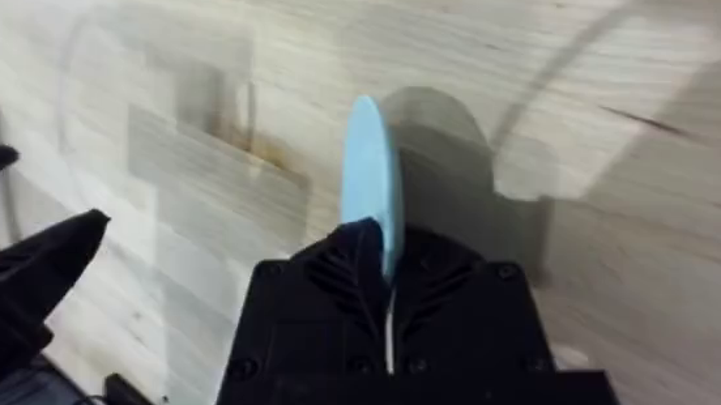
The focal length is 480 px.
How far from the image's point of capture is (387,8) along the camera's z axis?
23.9 centimetres

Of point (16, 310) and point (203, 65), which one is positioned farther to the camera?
point (203, 65)

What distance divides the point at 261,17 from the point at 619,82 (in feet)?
0.656

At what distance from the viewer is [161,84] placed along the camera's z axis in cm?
35.4

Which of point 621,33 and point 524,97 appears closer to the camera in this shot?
point 621,33

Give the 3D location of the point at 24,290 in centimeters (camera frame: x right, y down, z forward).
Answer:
(-13.6, 3.6, 20.1)

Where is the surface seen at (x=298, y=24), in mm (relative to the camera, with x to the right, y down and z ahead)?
(-35, -101, 272)

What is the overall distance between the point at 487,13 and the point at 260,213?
19.3 cm

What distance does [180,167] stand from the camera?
36.4 centimetres

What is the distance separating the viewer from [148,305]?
436 millimetres

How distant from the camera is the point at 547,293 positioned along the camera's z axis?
0.228m

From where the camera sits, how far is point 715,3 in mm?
166

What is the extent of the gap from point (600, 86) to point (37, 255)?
0.797ft

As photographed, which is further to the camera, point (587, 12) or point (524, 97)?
point (524, 97)

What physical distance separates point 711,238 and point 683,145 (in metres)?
0.039

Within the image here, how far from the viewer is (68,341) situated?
54.6 centimetres

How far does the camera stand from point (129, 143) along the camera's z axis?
0.394 m
